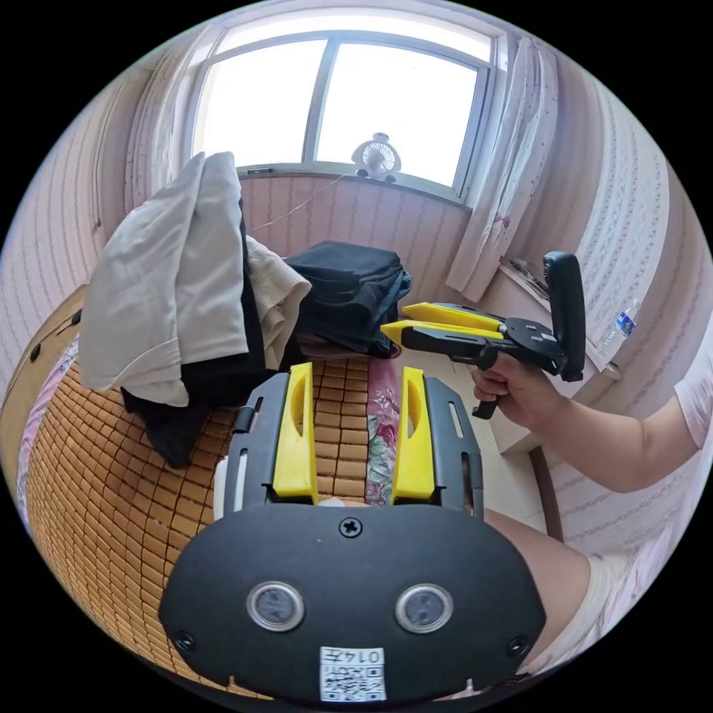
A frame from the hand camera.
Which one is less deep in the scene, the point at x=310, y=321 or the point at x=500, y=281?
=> the point at x=310, y=321
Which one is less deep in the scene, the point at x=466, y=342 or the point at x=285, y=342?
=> the point at x=466, y=342
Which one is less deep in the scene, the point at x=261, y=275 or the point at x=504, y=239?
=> the point at x=261, y=275
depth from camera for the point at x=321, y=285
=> 13.3 in
